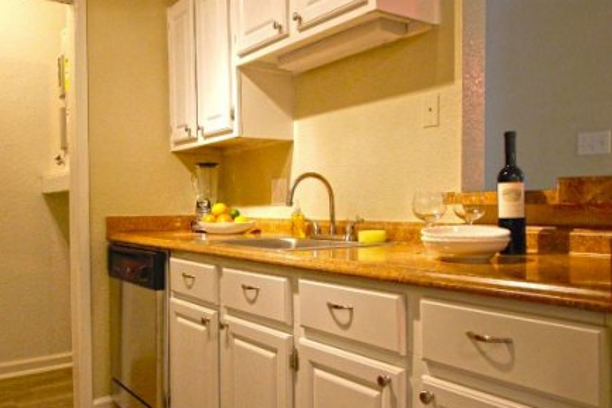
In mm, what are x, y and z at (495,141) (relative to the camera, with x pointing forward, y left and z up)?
(3489, -1220, 399)

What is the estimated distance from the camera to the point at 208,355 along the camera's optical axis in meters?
1.95

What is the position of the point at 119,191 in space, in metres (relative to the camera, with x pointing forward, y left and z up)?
(2.92, 1.01, 0.07)

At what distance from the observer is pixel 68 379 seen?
3374mm

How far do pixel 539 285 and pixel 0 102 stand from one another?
3.58m

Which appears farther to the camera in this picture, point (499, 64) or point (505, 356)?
point (499, 64)

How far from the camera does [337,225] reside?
2330 mm

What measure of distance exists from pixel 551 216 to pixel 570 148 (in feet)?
5.42

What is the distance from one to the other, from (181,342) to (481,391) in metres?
1.41

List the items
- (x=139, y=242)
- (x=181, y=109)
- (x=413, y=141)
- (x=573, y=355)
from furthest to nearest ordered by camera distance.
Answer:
(x=181, y=109)
(x=139, y=242)
(x=413, y=141)
(x=573, y=355)

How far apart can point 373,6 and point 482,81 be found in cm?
46

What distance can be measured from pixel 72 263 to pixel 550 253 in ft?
7.58

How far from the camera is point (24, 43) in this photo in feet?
11.8

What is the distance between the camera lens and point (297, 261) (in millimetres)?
1474

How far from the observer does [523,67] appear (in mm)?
3311

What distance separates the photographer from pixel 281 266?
5.18 feet

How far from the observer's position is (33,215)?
11.7 ft

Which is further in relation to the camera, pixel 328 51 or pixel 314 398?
pixel 328 51

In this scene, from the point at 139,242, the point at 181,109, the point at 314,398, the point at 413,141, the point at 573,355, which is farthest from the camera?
the point at 181,109

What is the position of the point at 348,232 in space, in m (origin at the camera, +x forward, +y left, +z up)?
(2.21, -0.17, -0.12)

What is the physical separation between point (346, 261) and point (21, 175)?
2.97 meters

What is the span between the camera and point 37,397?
3.04 metres

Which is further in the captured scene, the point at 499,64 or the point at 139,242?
the point at 499,64
